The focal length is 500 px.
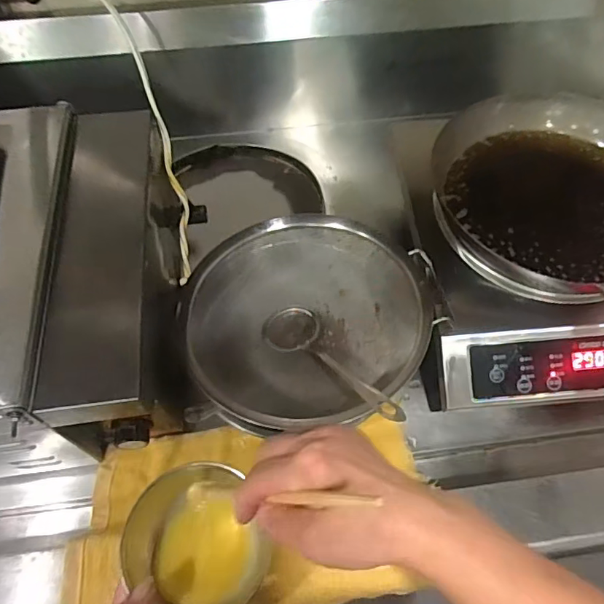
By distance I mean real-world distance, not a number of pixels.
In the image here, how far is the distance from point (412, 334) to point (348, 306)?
4.64 inches

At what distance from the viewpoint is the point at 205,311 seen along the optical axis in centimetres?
58.7

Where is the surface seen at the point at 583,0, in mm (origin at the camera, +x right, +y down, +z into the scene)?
(570, -609, 994)

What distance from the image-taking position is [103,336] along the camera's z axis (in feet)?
1.749

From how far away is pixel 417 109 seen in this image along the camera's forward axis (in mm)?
911

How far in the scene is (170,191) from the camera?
0.662m

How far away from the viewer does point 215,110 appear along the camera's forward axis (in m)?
0.917

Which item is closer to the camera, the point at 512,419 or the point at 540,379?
the point at 540,379

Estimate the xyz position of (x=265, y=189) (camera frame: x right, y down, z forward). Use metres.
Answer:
(-0.074, -0.231, 1.037)

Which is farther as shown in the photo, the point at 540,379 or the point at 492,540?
the point at 540,379

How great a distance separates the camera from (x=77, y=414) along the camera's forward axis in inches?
19.42

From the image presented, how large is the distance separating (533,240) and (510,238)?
0.027 meters

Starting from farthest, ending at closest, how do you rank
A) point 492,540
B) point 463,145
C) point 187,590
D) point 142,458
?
1. point 463,145
2. point 142,458
3. point 187,590
4. point 492,540

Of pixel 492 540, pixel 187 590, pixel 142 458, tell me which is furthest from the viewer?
pixel 142 458

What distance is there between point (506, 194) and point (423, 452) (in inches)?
13.19

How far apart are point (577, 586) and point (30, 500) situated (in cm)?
81.5

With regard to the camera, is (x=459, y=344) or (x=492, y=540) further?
(x=459, y=344)

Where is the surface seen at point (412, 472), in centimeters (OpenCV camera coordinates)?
(12.8, 19.6, 57.6)

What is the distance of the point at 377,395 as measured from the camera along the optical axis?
0.490m

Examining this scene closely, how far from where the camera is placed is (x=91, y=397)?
506 mm

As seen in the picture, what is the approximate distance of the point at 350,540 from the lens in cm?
26.9

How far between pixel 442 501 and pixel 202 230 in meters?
0.809

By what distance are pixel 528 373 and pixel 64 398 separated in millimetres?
482
